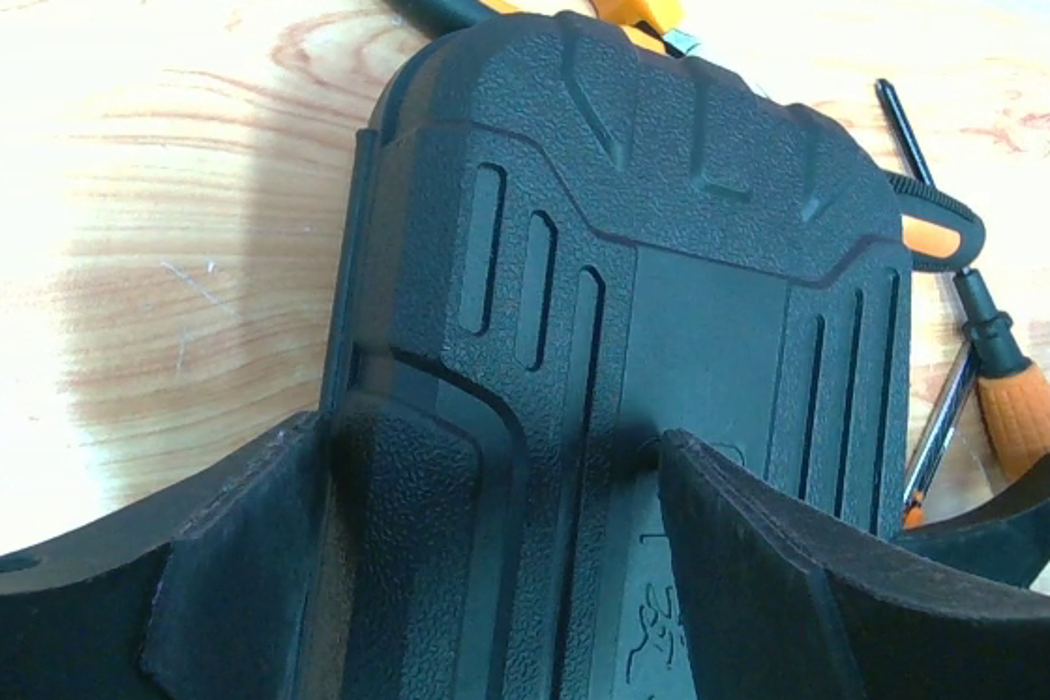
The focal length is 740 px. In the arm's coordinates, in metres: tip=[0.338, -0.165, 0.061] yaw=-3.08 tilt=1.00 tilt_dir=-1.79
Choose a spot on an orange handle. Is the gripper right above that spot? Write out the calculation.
Orange handle: at (1028, 425)
Going straight down, the gripper lands at: (491, 439)
Error right in the picture ≈ 0.242 m
Error up in the picture ≈ 0.003 m
Picture right, in the arm's axes = (cos(yaw), sin(yaw)) = (cos(-3.08), sin(-3.08)) = (-0.998, -0.062)
Picture up, in the arm's axes = (-sin(yaw), cos(yaw)) = (0.062, -0.998)
Move = error right × picture right + error up × picture up = 0.242 × (-0.998, -0.062) + 0.003 × (0.062, -0.998) = (-0.241, -0.018) m
New position = tip + move = (0.338, -0.165) + (-0.241, -0.018) = (0.097, -0.183) m
Distance to move = √((-0.241)² + (-0.018)²) = 0.242 m
Lined up (within 0.02 m)? 0.242 ≥ 0.02, so no
